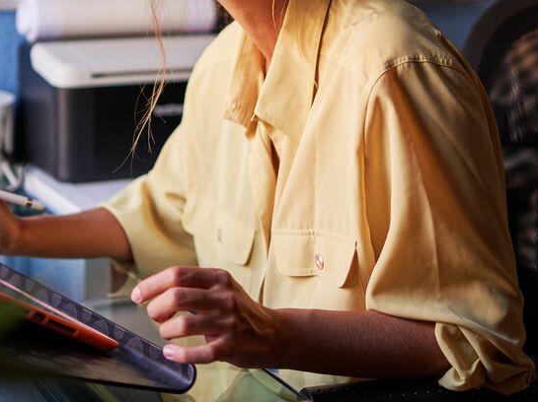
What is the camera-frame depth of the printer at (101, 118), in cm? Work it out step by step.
Opposite edges: (19, 47), (207, 46)
Actual size parallel to the image plane ≈ 30.8 cm
Size in the image = √((207 − 19)² + (47 − 46)²) = 188 px
Focal length ≈ 1110 px
Distance from the camera = focal length × actual size / size in the image = 1110 × 30.8 / 188 = 181.9 cm
